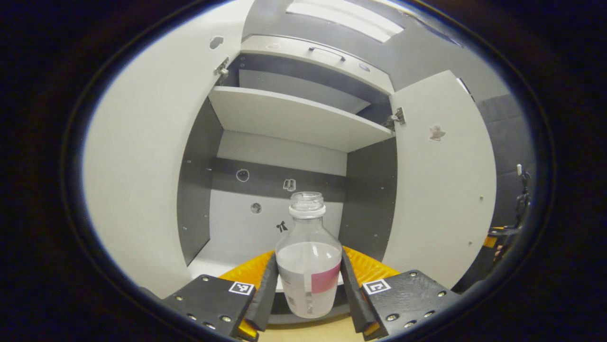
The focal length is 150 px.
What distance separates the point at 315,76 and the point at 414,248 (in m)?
0.59

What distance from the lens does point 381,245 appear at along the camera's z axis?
0.35 meters

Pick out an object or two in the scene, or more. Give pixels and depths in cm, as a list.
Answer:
- cabinet [284, 156]: 54.2 cm
- shelf [294, 114]: 35.3 cm
- bottle [308, 266]: 9.8 cm

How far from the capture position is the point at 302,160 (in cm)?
55.8

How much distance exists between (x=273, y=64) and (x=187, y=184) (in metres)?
0.42

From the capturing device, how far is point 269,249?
0.50m

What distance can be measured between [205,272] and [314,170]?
523 mm

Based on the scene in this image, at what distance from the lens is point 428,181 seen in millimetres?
253

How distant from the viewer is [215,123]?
1.237 feet

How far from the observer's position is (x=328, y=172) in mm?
584

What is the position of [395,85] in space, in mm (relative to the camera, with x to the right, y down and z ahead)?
(329, -358, 378)

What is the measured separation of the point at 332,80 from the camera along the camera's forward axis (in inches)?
15.01

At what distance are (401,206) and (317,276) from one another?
327 millimetres

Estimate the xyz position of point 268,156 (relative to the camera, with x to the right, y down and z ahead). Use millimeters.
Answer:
(-125, -69, 526)

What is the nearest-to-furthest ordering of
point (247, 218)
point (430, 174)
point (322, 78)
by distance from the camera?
point (430, 174) < point (322, 78) < point (247, 218)

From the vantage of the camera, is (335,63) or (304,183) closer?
(335,63)

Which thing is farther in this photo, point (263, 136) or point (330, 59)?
point (263, 136)

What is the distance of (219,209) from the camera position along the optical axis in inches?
18.14
